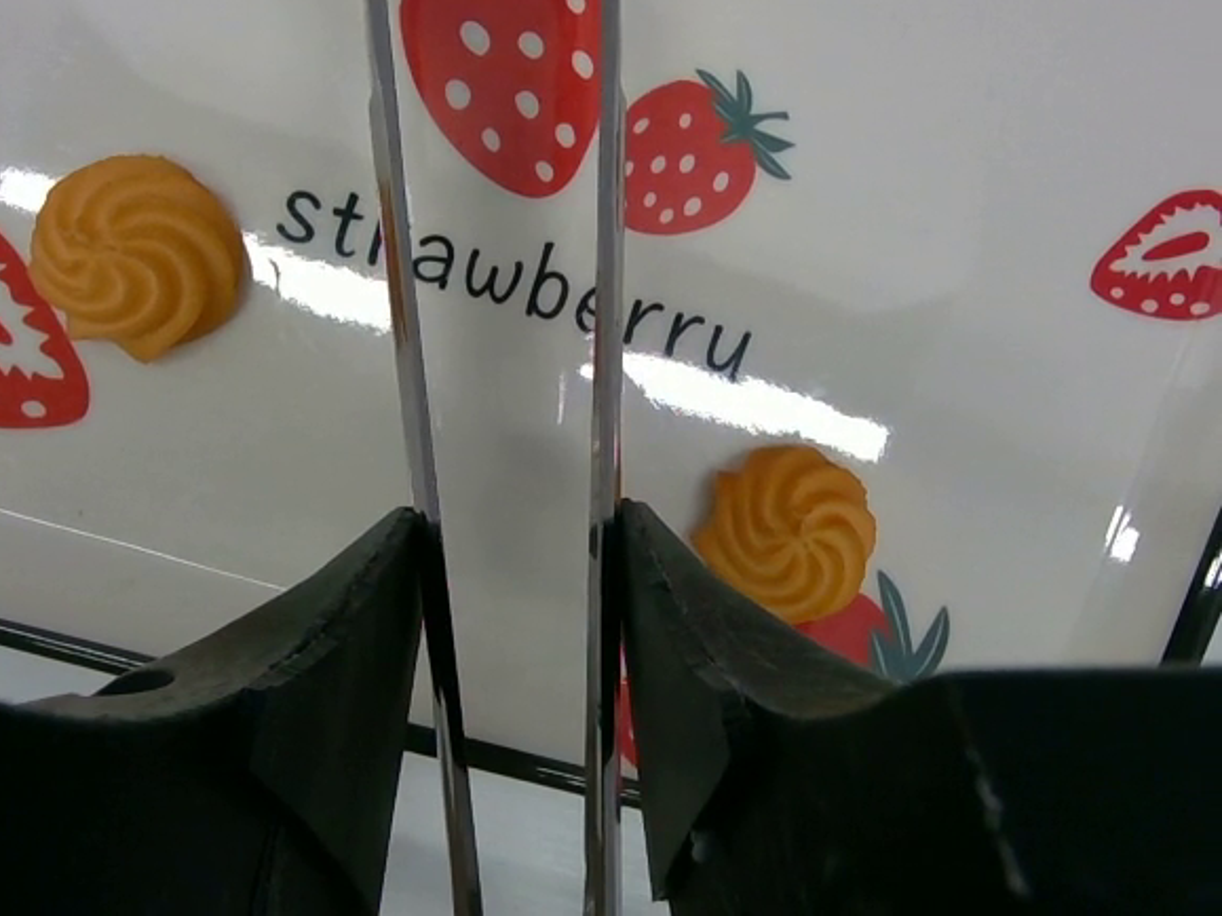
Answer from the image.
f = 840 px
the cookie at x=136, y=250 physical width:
1.6 in
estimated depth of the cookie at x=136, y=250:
6.5 in
